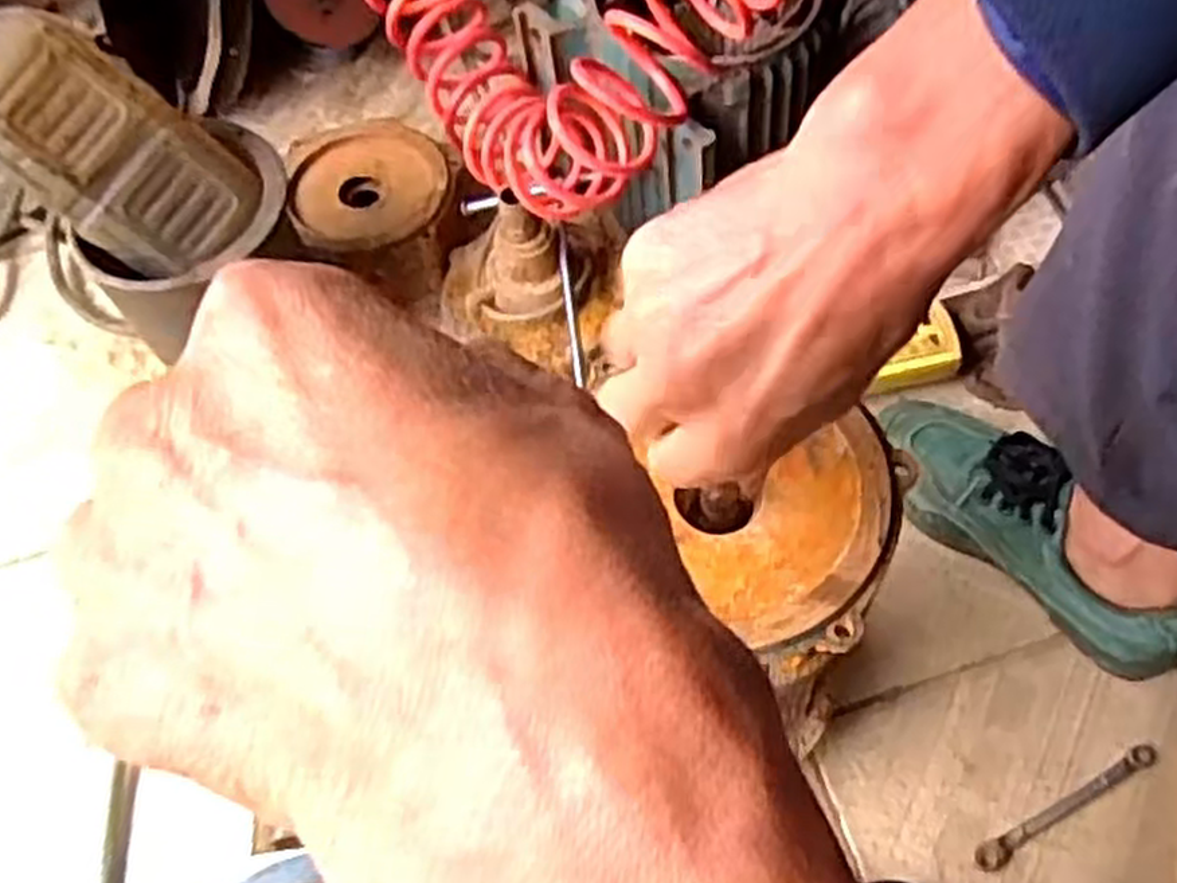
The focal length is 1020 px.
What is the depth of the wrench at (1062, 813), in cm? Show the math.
Edges: (977, 867), (1156, 748)
Actual size across the view ≈ 13.9 cm
Size in pixels = √((1156 - 977)² + (867 - 748)²) = 215 px
Distance from the camera = focal length × actual size / size in pixels = 1020 × 13.9 / 215 = 65.9 cm
